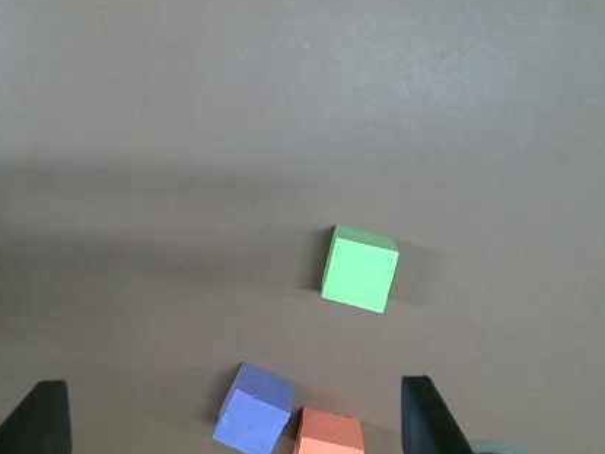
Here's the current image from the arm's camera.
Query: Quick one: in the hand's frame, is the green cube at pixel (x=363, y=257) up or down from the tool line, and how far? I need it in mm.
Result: down 54
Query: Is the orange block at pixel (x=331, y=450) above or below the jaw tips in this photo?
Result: below
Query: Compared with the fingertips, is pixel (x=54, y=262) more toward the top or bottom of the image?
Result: top
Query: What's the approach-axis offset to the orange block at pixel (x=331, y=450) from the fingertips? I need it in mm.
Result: 356
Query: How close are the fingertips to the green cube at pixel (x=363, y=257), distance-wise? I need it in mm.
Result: 368
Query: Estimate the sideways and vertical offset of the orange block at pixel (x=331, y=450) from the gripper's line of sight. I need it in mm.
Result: right 70, down 247
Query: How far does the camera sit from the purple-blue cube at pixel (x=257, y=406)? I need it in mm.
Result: 542
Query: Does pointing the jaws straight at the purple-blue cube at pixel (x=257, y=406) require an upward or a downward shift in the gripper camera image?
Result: down
